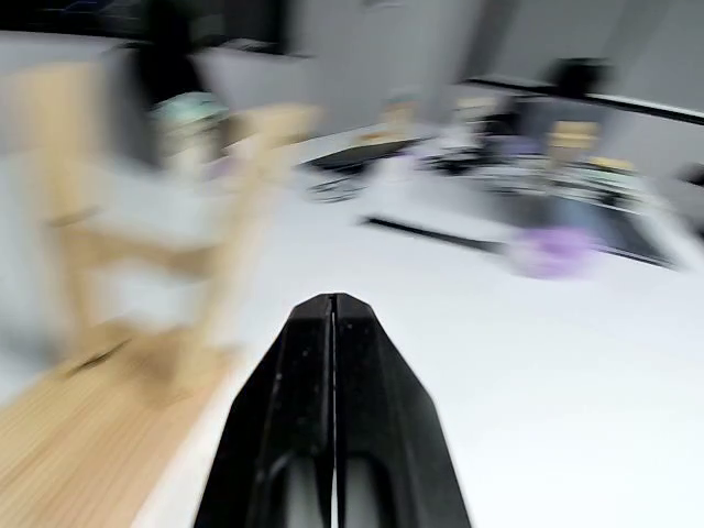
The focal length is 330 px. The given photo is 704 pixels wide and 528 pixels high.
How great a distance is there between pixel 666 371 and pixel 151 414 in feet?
1.768

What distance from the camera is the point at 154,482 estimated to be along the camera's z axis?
0.211 metres

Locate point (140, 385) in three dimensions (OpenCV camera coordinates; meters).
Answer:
(-0.161, 0.081, 0.268)

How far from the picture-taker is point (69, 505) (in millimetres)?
194

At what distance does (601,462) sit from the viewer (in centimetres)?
28.0

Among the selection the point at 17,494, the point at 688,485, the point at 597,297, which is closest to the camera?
the point at 17,494

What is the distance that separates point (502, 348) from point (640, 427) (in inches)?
5.40

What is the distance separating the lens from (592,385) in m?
0.356

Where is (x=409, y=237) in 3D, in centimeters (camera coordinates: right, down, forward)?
(12.5, -8.7, 62.1)

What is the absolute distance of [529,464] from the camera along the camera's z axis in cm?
27.2

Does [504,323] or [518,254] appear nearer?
[504,323]

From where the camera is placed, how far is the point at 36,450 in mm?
217

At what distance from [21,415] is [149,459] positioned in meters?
0.104

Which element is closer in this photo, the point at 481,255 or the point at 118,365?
the point at 118,365

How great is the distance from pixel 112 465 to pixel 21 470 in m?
0.055

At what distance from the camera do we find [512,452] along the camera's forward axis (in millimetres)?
280

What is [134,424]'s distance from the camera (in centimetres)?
24.1

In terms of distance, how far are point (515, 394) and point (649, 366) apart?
0.654 feet

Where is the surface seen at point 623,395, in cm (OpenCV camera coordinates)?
(29.3, 11.6, 34.8)

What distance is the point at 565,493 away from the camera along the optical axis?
256 millimetres

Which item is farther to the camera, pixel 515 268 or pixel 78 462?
pixel 515 268

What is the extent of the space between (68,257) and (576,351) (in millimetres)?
511

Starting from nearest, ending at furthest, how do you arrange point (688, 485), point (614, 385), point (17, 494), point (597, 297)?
1. point (17, 494)
2. point (688, 485)
3. point (614, 385)
4. point (597, 297)
